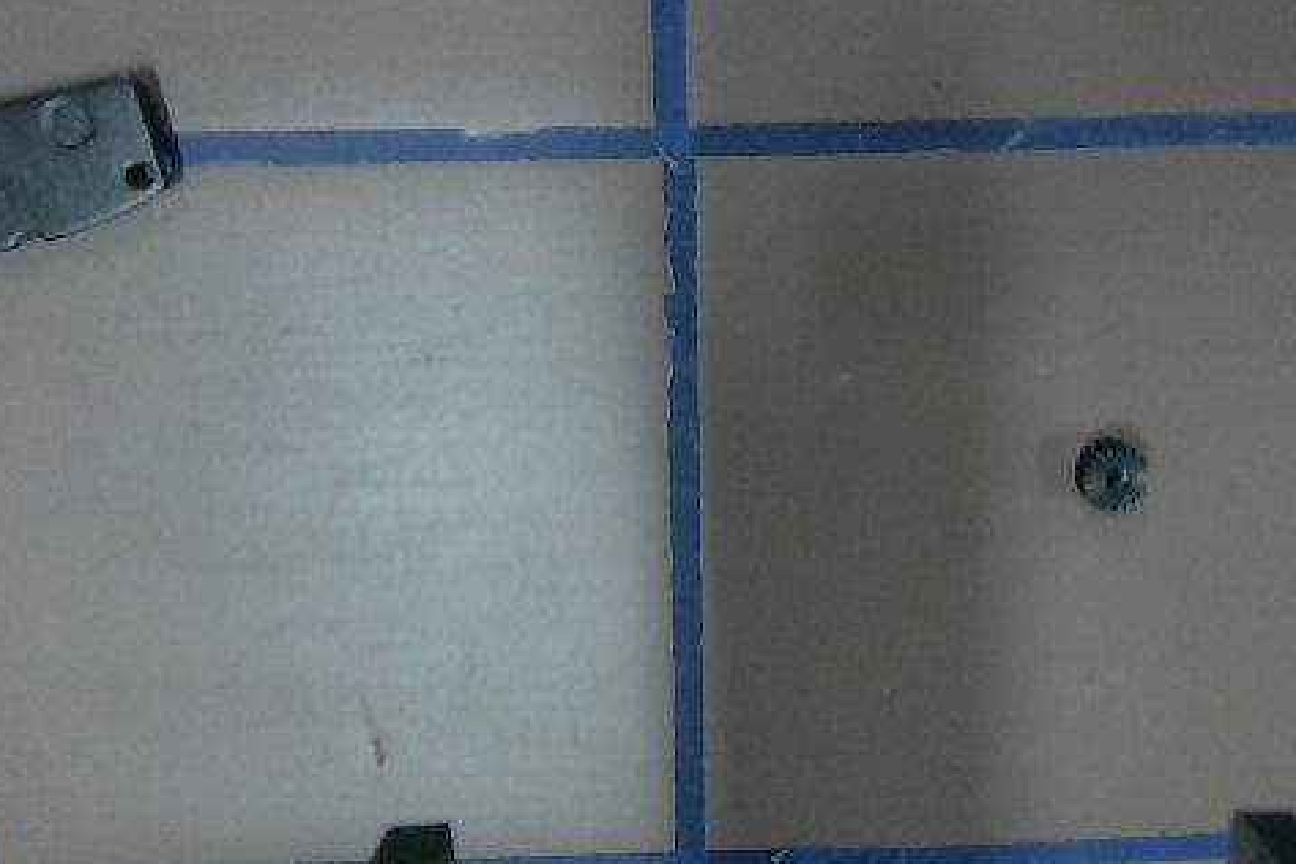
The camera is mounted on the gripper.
### I'm curious how wide the gear is. [millimetres] Answer in a sentence.
Width-wise, the gear comes in at 23 mm.

